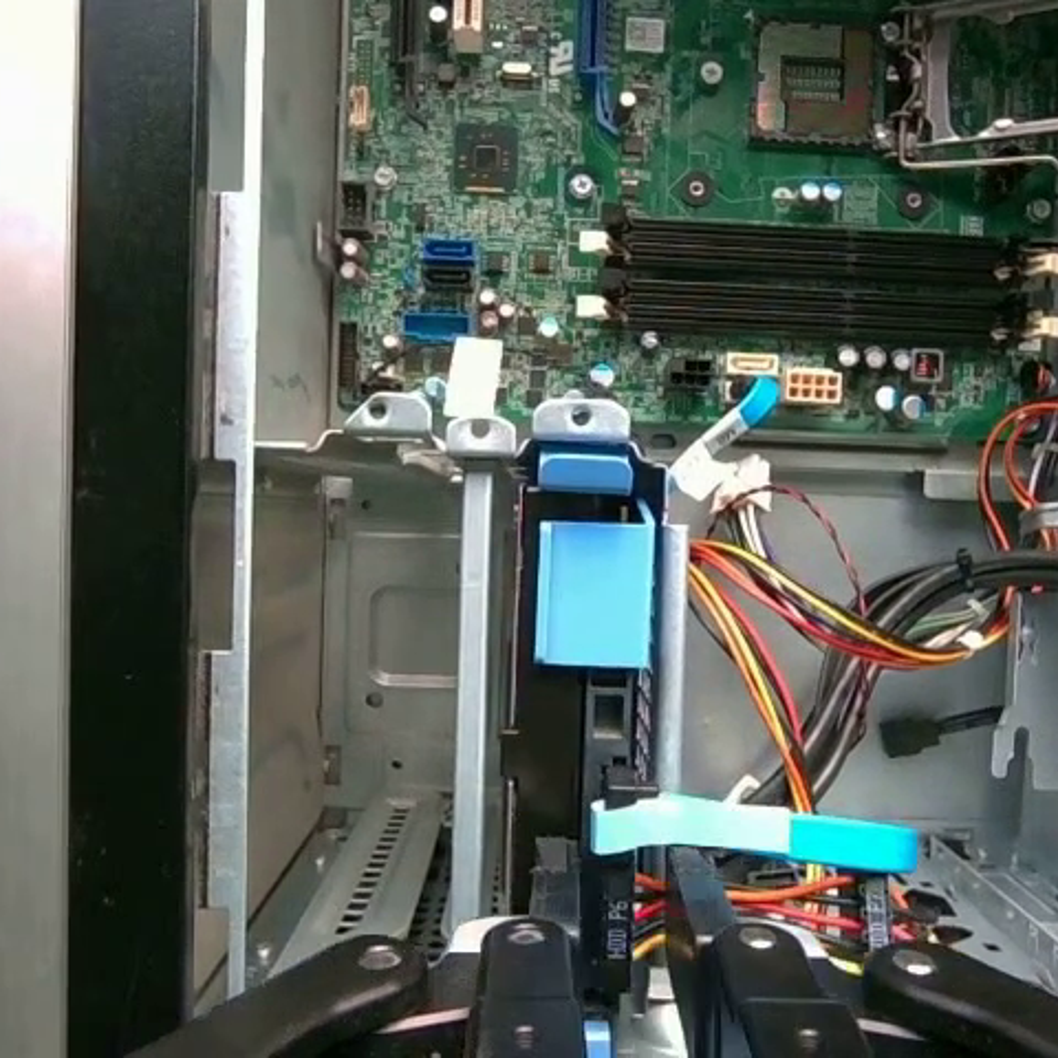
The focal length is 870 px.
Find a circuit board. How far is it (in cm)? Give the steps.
Location: (499, 144)
Edge pixels: (341, 191), (1050, 229)
Span in pixels = √((1050 - 341)² + (229 - 191)²) = 710 px
Real span ≈ 24.0 cm
Depth = focal length × real span / span in pixels = 870 × 24.0 / 710 = 29.4 cm
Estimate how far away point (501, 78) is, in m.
0.288
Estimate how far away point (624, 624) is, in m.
0.157
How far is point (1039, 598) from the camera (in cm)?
25.9
